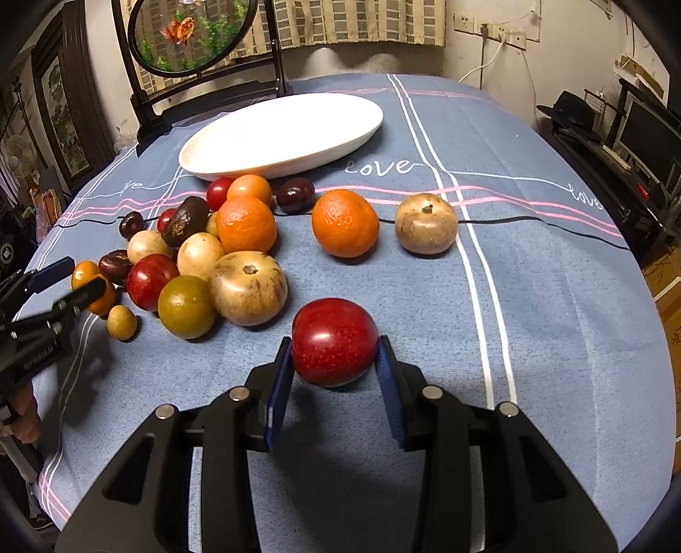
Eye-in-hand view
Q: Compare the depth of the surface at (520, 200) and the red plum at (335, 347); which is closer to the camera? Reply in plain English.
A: That would be the red plum at (335, 347).
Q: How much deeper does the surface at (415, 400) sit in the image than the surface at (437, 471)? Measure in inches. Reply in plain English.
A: Approximately 1.1 inches.
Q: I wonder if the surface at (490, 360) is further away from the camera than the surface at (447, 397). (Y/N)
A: Y.
